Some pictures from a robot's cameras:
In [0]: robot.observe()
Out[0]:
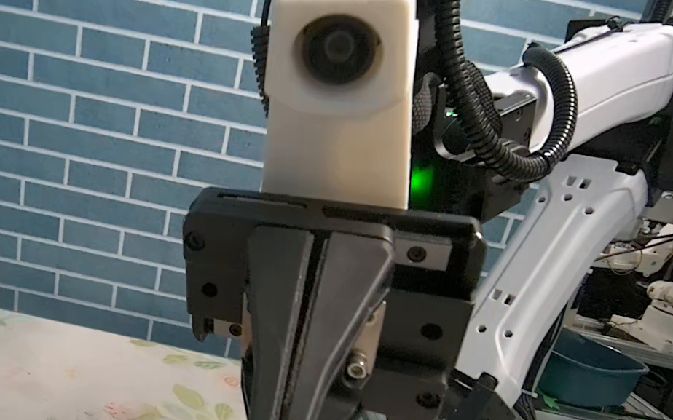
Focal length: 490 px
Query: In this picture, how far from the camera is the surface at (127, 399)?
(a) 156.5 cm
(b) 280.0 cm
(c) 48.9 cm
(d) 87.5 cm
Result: (c) 48.9 cm
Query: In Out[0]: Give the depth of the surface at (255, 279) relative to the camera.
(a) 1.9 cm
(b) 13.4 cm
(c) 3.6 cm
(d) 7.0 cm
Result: (b) 13.4 cm
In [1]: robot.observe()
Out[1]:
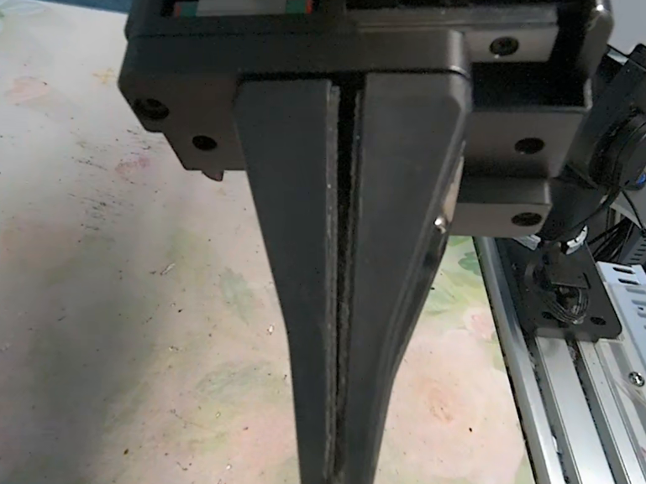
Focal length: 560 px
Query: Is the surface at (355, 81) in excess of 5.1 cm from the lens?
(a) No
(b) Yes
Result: (b) Yes
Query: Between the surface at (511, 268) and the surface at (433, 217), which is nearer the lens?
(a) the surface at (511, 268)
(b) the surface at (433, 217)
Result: (b) the surface at (433, 217)
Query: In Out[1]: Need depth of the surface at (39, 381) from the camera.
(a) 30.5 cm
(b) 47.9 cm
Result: (a) 30.5 cm
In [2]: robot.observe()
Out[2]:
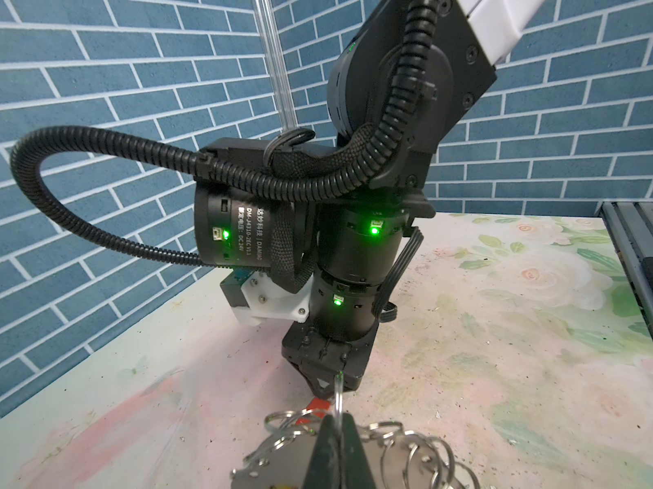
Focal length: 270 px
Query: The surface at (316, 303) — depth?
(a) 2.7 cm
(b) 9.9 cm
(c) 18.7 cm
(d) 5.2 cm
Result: (c) 18.7 cm
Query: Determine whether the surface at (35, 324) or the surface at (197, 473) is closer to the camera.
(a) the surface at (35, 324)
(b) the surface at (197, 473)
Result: (b) the surface at (197, 473)
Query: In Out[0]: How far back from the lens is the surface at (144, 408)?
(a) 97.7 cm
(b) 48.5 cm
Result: (b) 48.5 cm
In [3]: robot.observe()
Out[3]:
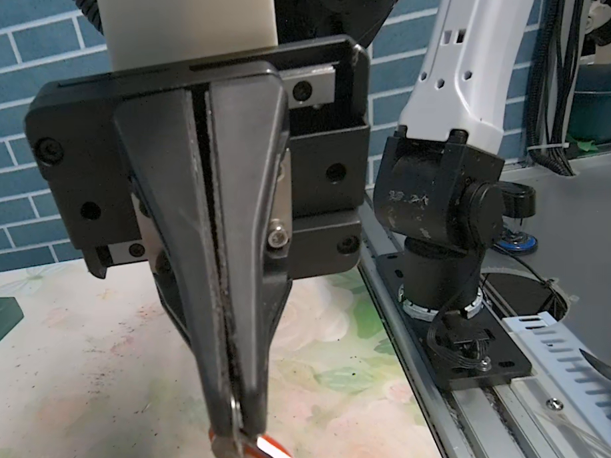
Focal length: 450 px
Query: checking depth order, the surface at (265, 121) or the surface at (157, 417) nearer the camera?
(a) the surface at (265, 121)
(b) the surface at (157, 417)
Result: (a) the surface at (265, 121)
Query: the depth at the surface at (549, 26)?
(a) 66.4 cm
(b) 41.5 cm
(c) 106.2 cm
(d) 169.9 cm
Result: (a) 66.4 cm
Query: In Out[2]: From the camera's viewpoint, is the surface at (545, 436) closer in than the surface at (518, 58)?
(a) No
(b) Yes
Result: (b) Yes
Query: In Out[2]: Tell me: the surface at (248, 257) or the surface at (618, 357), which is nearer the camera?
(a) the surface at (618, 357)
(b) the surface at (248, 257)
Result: (b) the surface at (248, 257)
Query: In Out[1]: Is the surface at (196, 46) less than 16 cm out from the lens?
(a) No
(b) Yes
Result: (b) Yes
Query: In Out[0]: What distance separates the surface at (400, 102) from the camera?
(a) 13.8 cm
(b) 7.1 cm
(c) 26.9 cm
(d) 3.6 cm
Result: (a) 13.8 cm
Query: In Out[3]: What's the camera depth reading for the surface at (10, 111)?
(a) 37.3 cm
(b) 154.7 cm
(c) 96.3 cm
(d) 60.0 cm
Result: (d) 60.0 cm
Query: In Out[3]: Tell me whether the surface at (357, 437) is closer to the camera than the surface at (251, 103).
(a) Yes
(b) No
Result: (b) No
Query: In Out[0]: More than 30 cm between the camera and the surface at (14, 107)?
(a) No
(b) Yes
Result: (b) Yes
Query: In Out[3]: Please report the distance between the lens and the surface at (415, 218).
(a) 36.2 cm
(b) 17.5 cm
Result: (a) 36.2 cm
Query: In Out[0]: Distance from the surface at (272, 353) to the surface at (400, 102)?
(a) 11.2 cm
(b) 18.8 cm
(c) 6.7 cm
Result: (c) 6.7 cm
